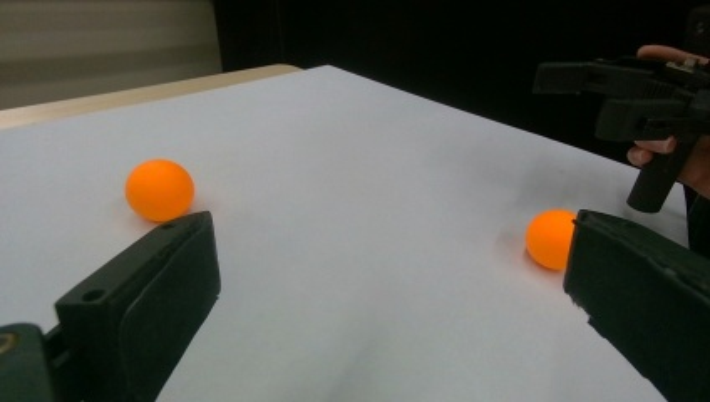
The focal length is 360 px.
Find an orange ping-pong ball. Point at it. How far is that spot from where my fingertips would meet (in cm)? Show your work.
Where the fingertips would meet: at (386, 225), depth ≈ 11.4 cm
Orange ping-pong ball: at (158, 181), depth ≈ 22.2 cm
Ahead = object depth - fingertip depth = 22.2 - 11.4 = 10.8 cm
Right of the fingertips ≈ -13.0 cm
Down from the fingertips ≈ -1.9 cm
Straight-line distance = √(ahead² + right² + down²) = √(10.8² + (-13.0)² + (-1.9)²) = 17.0 cm
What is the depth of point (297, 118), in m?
0.409
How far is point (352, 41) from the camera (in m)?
1.106
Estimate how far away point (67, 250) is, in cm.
21.0
